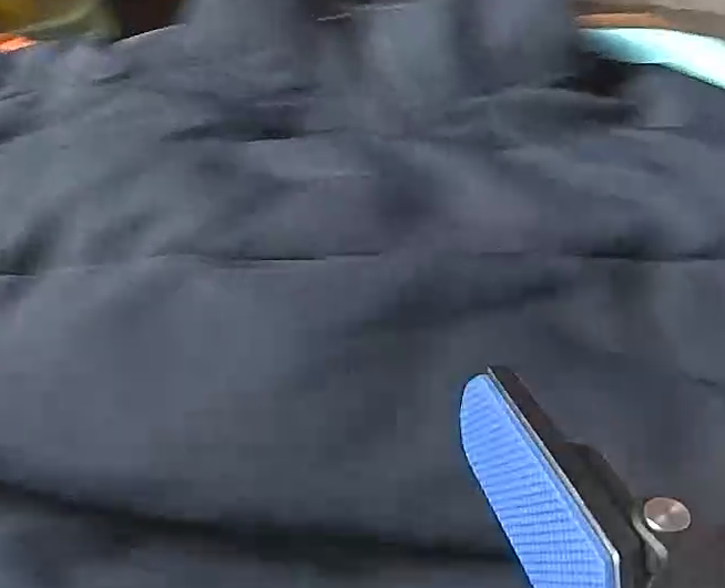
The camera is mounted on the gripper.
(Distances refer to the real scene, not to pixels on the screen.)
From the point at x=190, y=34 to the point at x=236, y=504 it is 12 inches.
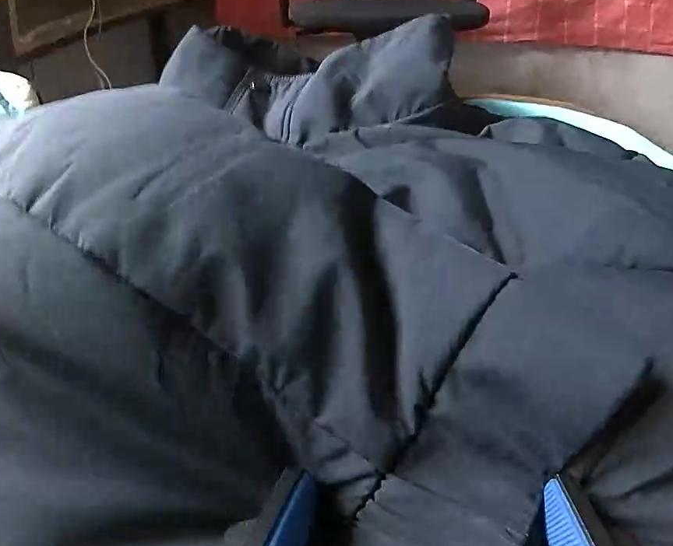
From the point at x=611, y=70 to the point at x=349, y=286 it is 68 inches.
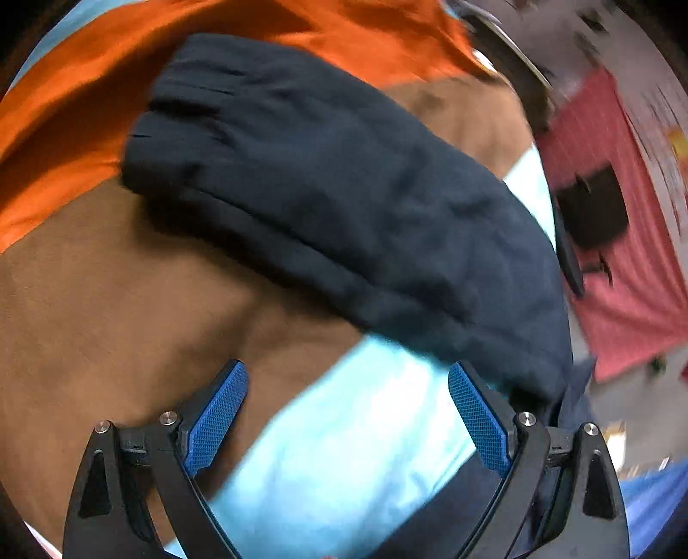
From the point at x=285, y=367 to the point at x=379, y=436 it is 3 inches.
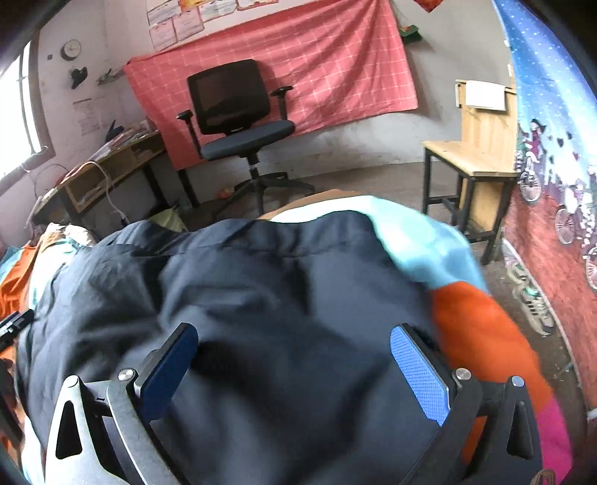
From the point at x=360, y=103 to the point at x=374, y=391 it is 66 inches.
